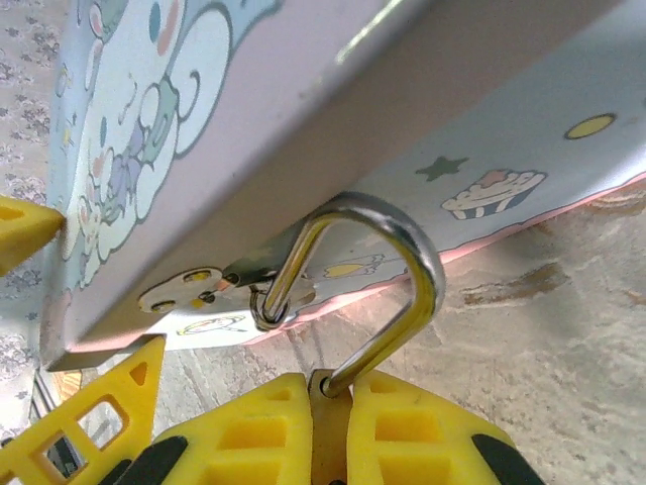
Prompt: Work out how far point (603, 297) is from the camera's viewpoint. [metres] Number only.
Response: 0.079

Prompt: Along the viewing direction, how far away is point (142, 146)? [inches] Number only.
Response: 2.7

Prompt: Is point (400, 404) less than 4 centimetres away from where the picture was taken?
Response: no

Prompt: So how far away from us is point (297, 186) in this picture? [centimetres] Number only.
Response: 4.9

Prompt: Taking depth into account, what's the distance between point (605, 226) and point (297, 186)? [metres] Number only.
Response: 0.068

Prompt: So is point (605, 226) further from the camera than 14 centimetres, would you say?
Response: no

